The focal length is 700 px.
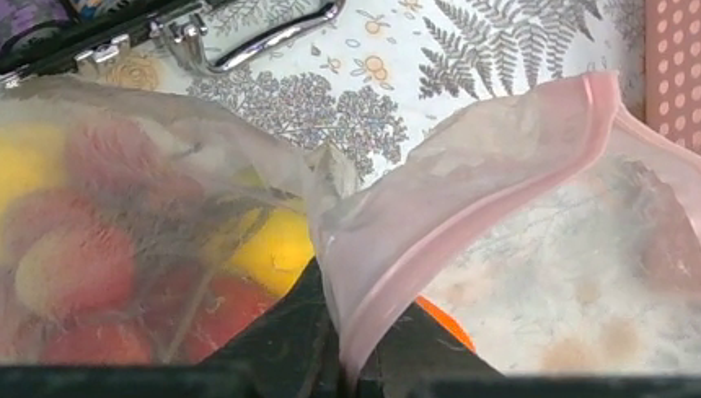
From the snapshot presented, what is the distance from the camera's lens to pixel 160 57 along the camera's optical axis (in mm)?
387

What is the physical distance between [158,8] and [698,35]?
1.068ft

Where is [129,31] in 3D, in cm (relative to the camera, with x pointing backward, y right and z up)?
(-34.9, -11.1, 8.4)

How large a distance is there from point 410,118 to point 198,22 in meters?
0.14

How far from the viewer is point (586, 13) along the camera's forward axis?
1.569 feet

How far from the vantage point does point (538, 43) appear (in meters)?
0.46

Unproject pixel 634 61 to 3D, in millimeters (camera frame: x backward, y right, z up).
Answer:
(-485, 200, 97)

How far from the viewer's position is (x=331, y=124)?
410 millimetres

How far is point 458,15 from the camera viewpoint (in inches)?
17.63

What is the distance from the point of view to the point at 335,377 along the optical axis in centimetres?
8.4

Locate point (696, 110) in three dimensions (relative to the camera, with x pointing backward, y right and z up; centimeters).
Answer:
(-42.3, 21.3, 5.5)

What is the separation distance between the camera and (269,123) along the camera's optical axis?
398 millimetres

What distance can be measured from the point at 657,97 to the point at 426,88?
0.16 metres

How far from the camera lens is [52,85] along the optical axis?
0.34m

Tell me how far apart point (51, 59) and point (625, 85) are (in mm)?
364

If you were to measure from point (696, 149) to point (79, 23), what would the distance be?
13.97 inches

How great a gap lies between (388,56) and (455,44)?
4.7 cm

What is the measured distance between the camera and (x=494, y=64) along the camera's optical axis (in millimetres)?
449
